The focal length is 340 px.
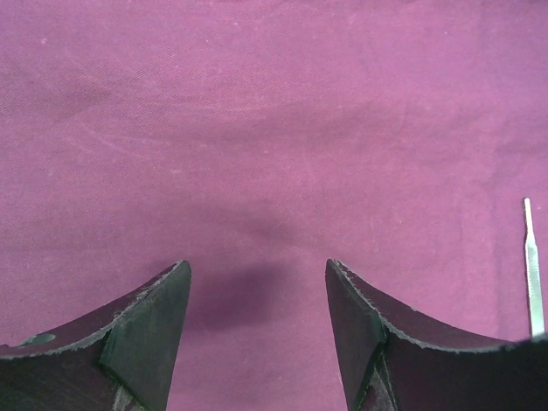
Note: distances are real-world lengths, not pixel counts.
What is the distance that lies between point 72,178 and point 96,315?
0.092 metres

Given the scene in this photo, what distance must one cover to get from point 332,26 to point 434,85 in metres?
0.068

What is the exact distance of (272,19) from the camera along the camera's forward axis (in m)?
0.171

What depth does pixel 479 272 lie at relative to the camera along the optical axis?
21.1cm

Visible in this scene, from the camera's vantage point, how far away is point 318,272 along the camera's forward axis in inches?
7.38

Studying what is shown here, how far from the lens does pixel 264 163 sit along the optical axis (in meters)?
0.176

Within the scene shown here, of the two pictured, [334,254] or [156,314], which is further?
[334,254]

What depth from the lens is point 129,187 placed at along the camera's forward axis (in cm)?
16.2

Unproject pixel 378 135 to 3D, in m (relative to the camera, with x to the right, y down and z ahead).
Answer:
(0.058, -0.039, 0.189)

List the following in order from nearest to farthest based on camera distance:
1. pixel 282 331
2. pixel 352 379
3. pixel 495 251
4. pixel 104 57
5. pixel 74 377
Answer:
pixel 74 377, pixel 352 379, pixel 104 57, pixel 282 331, pixel 495 251

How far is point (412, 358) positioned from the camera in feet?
0.196

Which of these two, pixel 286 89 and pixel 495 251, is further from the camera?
pixel 495 251

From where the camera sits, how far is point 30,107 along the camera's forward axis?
15.0 centimetres

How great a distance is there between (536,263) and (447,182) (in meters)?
0.090

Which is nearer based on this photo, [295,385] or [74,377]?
[74,377]

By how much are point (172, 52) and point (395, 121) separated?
0.122m

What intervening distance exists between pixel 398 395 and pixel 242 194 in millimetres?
124

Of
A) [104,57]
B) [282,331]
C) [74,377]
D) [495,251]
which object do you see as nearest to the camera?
[74,377]

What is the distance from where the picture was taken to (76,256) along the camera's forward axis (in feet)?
0.523

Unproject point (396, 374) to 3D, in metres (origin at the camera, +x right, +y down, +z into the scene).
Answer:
(0.024, 0.034, 0.067)

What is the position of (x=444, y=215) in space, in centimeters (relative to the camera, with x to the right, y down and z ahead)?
(10.3, 0.6, 20.3)

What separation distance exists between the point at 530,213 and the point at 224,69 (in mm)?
210

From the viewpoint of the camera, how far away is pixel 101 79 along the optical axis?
6.12 inches
